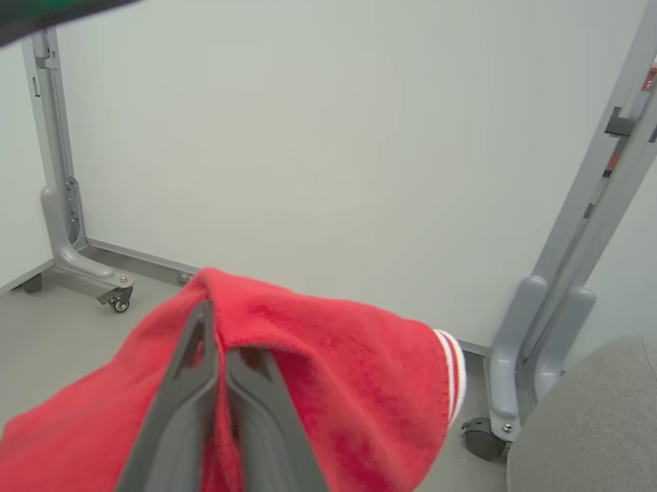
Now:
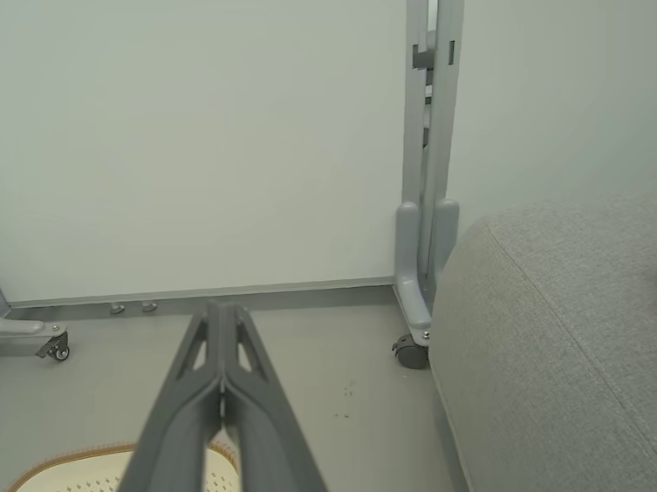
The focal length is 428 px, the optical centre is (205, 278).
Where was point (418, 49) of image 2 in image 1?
[619, 113]
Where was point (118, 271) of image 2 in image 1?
[198, 244]
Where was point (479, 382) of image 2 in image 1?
out of view
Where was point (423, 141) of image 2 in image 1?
[583, 217]
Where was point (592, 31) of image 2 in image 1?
out of view
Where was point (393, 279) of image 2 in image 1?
[488, 352]
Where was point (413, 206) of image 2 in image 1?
[542, 282]
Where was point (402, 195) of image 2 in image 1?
[534, 267]
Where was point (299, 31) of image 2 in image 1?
[488, 53]
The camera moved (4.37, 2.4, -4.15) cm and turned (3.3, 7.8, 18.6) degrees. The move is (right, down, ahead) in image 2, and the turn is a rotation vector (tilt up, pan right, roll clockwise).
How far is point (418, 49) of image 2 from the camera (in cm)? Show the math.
Match in image 1: (619, 113)
Lens distortion: too large to triangulate
Estimated depth ≈ 67.1 cm
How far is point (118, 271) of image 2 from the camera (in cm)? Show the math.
Match in image 1: (198, 244)
Lens distortion: small
Without the rotation = (198, 244) rotated by (-3.3, -7.8, -18.6) degrees = (134, 282)
Parallax in x = 134 − 118 = 16 px
Pixels from centre = 134 − 205 = -71 px
Depth = (focal length × move right − pixels from centre × move ahead) / parallax = (428 × 4.37 − (-71) × (-4.15)) / 16 = (1870.36 − 294.65) / 16 = 1575.71 / 16 = 98.5 cm
